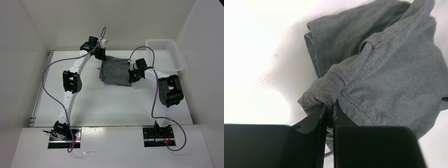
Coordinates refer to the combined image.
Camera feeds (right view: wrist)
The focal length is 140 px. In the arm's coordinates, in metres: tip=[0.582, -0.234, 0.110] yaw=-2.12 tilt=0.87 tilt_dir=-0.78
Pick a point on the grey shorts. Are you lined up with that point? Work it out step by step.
Grey shorts: at (381, 73)
Spot straight below the gripper: (319, 92)
Error right in the picture ~ 0.092 m
Error up in the picture ~ 0.033 m
Picture right, in the arm's axes = (cos(yaw), sin(yaw)) = (cos(-2.12), sin(-2.12)) = (-0.522, -0.853)
Picture up, in the arm's axes = (-sin(yaw), cos(yaw)) = (0.853, -0.522)
Move = error right * picture right + error up * picture up = 0.092 * (-0.522, -0.853) + 0.033 * (0.853, -0.522) = (-0.020, -0.096) m
Target = tip + move = (0.582, -0.234) + (-0.020, -0.096) = (0.562, -0.330) m
Distance to move = sqrt((-0.020)**2 + (-0.096)**2) = 0.098 m
Lined up (within 0.02 m)? 0.098 >= 0.02, so no
